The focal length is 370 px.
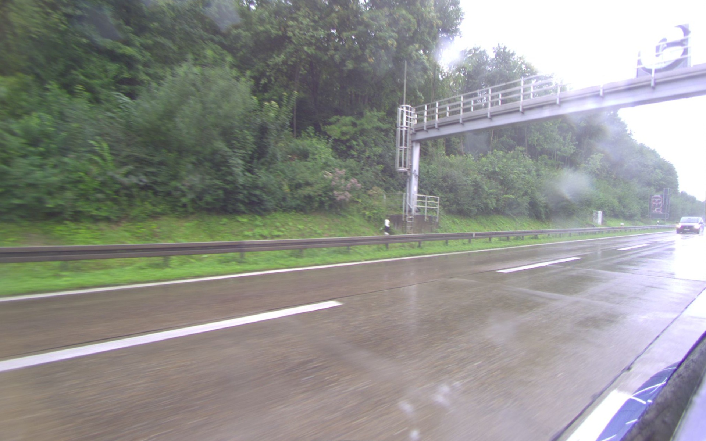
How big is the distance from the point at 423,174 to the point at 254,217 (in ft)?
42.2

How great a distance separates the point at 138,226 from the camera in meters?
12.4

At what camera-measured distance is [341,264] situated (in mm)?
11069

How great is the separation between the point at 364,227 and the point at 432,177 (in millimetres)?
8660

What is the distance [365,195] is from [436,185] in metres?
7.38

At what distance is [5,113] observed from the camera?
12282 millimetres

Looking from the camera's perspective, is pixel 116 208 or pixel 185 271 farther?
pixel 116 208

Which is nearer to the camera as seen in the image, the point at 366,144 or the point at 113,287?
the point at 113,287

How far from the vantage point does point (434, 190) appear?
24254 millimetres

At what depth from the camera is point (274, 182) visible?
1669 cm

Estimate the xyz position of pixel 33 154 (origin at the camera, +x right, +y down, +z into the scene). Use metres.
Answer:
(-9.65, -1.81, 11.20)

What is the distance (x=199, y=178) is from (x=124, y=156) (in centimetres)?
257

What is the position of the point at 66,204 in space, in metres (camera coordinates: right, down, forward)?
(-8.56, -0.34, 11.08)

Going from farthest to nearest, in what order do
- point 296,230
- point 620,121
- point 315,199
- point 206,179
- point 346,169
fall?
point 620,121, point 346,169, point 315,199, point 296,230, point 206,179

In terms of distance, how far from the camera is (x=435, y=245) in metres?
16.4

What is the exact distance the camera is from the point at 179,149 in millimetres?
14997

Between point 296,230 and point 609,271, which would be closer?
point 609,271

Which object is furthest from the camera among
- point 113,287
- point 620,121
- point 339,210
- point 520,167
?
point 620,121

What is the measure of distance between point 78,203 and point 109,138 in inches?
96.4

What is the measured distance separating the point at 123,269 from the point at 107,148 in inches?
256

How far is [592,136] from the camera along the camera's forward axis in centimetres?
6113

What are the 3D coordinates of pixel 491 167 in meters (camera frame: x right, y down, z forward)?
(11.98, -3.92, 30.49)

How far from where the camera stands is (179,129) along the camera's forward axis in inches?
563
